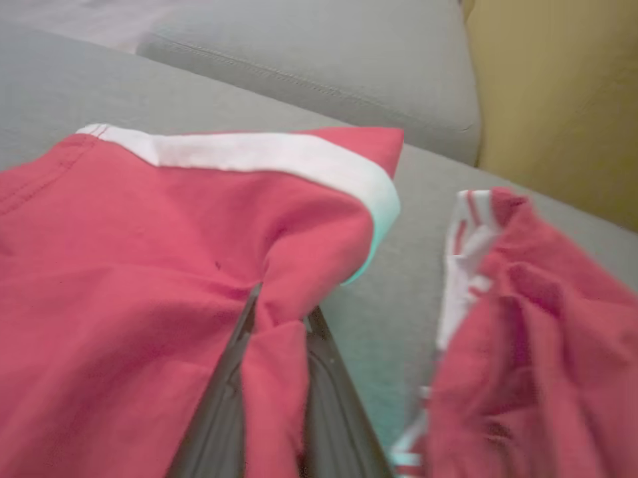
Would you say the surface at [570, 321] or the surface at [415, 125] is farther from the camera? surface at [415, 125]
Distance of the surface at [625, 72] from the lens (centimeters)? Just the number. 35.2
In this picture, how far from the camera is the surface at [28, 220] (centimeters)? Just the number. 13.3
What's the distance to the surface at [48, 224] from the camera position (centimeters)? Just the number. 13.3
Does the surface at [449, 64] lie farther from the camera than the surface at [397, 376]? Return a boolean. True
